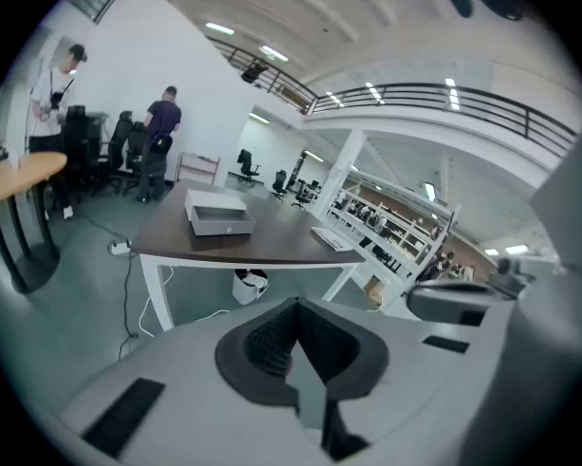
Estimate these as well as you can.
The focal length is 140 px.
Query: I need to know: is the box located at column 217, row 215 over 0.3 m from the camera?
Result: Yes
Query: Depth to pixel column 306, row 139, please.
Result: About 5.29 m
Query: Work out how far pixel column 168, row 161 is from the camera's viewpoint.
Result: About 1.92 m
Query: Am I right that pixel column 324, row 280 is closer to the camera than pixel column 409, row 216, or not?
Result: Yes
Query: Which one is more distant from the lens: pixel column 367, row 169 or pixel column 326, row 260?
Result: Pixel column 367, row 169
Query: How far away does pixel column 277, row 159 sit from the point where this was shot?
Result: About 5.35 m
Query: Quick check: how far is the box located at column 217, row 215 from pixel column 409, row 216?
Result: About 6.39 m
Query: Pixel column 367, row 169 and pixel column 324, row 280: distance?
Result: About 4.49 m
